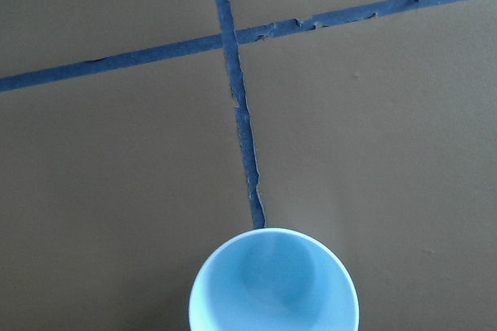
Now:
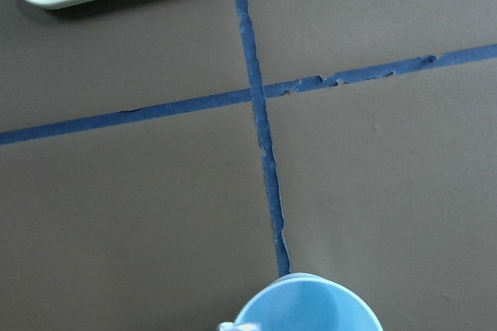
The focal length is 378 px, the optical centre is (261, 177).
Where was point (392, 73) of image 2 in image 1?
[374, 14]
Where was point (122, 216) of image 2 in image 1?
[89, 173]
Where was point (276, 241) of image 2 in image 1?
[251, 197]
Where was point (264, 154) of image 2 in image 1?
[237, 106]
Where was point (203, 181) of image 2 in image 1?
[173, 134]
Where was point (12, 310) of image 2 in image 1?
out of view
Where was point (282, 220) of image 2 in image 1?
[256, 175]
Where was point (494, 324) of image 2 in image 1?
[475, 278]
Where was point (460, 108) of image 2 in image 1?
[447, 52]
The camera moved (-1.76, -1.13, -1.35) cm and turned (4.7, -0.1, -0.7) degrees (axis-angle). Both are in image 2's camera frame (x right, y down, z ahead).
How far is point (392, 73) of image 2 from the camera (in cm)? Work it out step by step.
Same point in image 1: (374, 14)
Lens distortion: small
With the camera's turn undone = (374, 14) rotated by (-4.7, 0.1, 0.7) degrees = (373, 51)
Disparity in y = 51 − 73 = -22 px
Pixels from centre = 51 − 177 = -126 px
Depth = (focal length × move down − pixels from centre × move ahead) / disparity = (378 × (-1.13) − (-126) × (-1.35)) / (-22) = (-427.14 − 170.1) / (-22) = -597.24 / (-22) = 27.1 cm
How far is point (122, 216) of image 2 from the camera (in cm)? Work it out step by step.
Same point in image 1: (89, 173)
Lens distortion: small
With the camera's turn undone = (89, 173) rotated by (-4.7, 0.1, 0.7) degrees = (89, 202)
Disparity in x = 89 − 122 = -33 px
Pixels from centre = 89 − 261 = -172 px
Depth = (focal length × move right − pixels from centre × move ahead) / disparity = (378 × (-1.76) − (-172) × (-1.35)) / (-33) = (-665.28 − 232.2) / (-33) = -897.48 / (-33) = 27.2 cm
